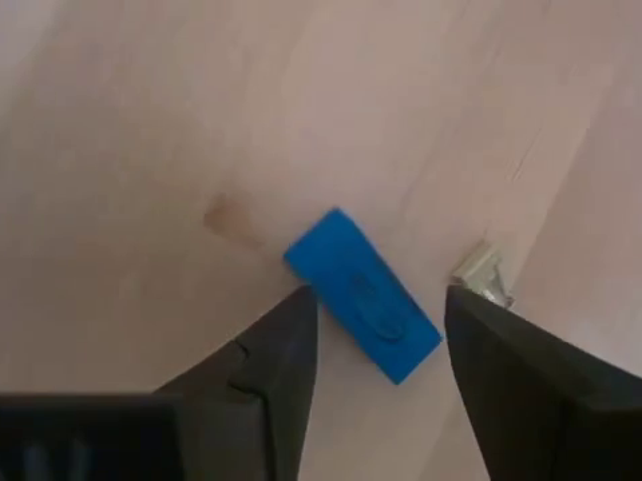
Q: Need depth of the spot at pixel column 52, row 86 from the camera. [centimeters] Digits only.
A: 9.5
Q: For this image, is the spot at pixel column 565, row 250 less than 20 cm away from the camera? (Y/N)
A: Y.
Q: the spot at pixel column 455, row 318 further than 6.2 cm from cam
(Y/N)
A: Y.
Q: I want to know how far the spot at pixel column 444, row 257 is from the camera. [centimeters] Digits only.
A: 13.2
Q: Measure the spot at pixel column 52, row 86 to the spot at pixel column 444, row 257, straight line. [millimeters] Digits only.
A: 109
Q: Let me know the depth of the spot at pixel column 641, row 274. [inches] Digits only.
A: 6.3
